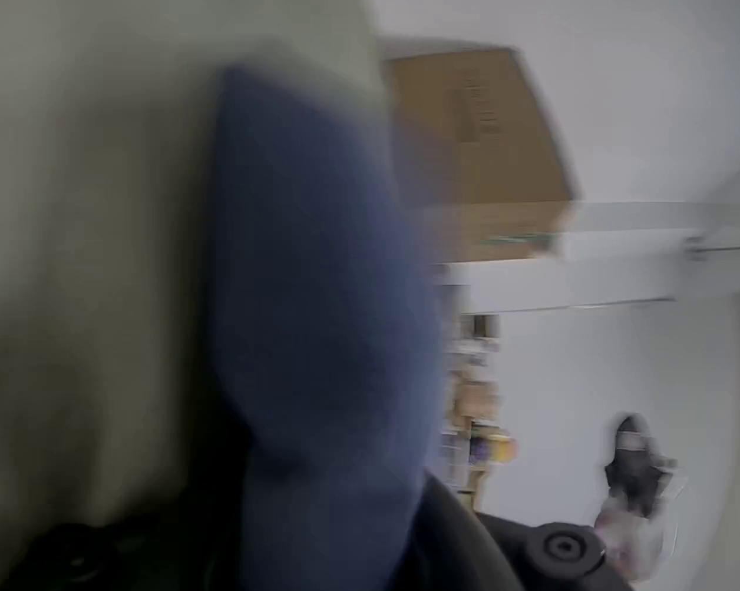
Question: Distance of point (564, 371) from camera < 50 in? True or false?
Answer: false

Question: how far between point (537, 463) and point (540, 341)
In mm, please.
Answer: 1190

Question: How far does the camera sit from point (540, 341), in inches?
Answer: 119.3

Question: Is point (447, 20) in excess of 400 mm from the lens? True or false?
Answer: true

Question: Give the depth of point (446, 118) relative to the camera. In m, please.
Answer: 0.947

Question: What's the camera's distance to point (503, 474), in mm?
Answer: 2826

